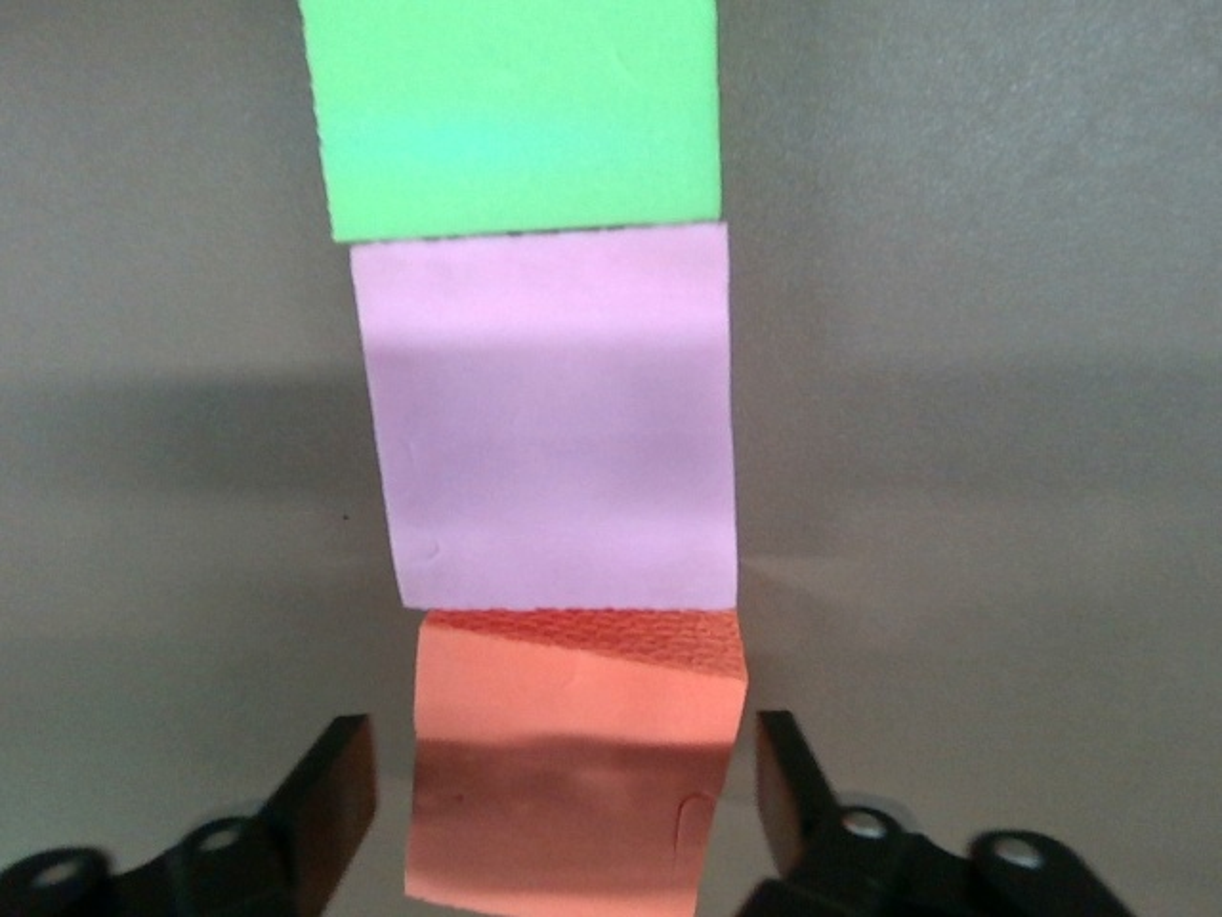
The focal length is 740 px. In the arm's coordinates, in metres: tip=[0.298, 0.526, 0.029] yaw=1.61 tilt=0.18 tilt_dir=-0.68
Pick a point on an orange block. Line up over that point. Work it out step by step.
Orange block: at (575, 730)
Going straight down, the gripper lands at: (567, 730)
Offset right in the picture ≈ 0.006 m
Offset up in the picture ≈ 0.015 m
Picture right, in the arm's axes = (cos(yaw), sin(yaw)) = (cos(1.61), sin(1.61)) = (-0.039, 0.999)
Picture up, in the arm's axes = (-sin(yaw), cos(yaw)) = (-0.999, -0.039)
Move = offset right * picture right + offset up * picture up = 0.006 * (-0.039, 0.999) + 0.015 * (-0.999, -0.039) = (-0.015, 0.005) m
Goal = tip + move = (0.298, 0.526) + (-0.015, 0.005) = (0.283, 0.531) m
Length of the move = sqrt((-0.015)^2 + 0.005^2) = 0.016 m
Lined up already (within 0.02 m)? 0.016 < 0.02, so yes
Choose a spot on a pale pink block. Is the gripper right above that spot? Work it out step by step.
Pale pink block: at (548, 371)
Going straight down, the gripper lands at: (567, 730)
Offset right in the picture ≈ 0.003 m
Offset up in the picture ≈ 0.083 m
Picture right, in the arm's axes = (cos(yaw), sin(yaw)) = (cos(1.61), sin(1.61)) = (-0.039, 0.999)
Picture up, in the arm's axes = (-sin(yaw), cos(yaw)) = (-0.999, -0.039)
Move = offset right * picture right + offset up * picture up = 0.003 * (-0.039, 0.999) + 0.083 * (-0.999, -0.039) = (-0.083, 0.000) m
Goal = tip + move = (0.298, 0.526) + (-0.083, 0.000) = (0.215, 0.526) m
Length of the move = sqrt((-0.083)^2 + 0.000^2) = 0.083 m
Lined up (within 0.02 m)? 0.083 >= 0.02, so no
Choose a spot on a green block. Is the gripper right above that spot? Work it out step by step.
Green block: at (478, 115)
Going straight down, the gripper lands at: (567, 730)
Offset right in the picture ≈ -0.004 m
Offset up in the picture ≈ 0.121 m
Picture right, in the arm's axes = (cos(yaw), sin(yaw)) = (cos(1.61), sin(1.61)) = (-0.039, 0.999)
Picture up, in the arm's axes = (-sin(yaw), cos(yaw)) = (-0.999, -0.039)
Move = offset right * picture right + offset up * picture up = -0.004 * (-0.039, 0.999) + 0.121 * (-0.999, -0.039) = (-0.121, -0.009) m
Goal = tip + move = (0.298, 0.526) + (-0.121, -0.009) = (0.177, 0.517) m
Length of the move = sqrt((-0.121)^2 + (-0.009)^2) = 0.121 m
Lined up (within 0.02 m)? 0.121 >= 0.02, so no
